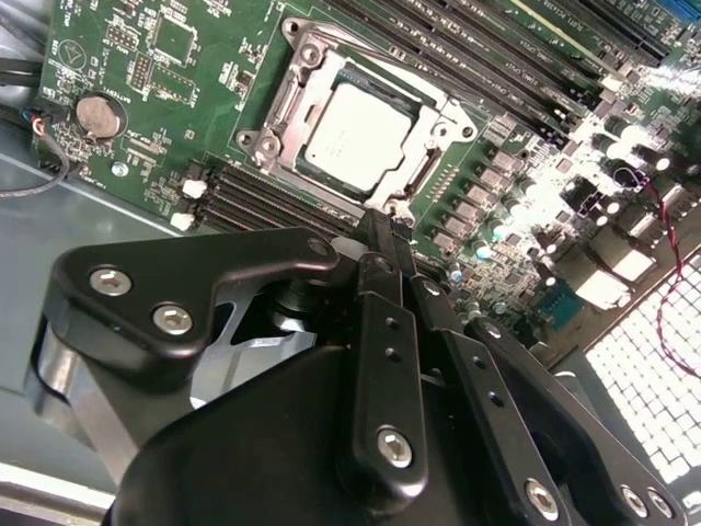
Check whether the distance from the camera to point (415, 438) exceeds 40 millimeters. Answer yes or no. yes
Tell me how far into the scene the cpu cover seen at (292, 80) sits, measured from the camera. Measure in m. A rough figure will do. 0.19 meters
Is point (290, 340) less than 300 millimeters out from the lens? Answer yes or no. yes
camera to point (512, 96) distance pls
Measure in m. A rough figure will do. 0.20 meters
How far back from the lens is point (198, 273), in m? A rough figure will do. 0.08 meters
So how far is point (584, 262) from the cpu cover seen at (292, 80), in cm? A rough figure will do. 18 centimeters
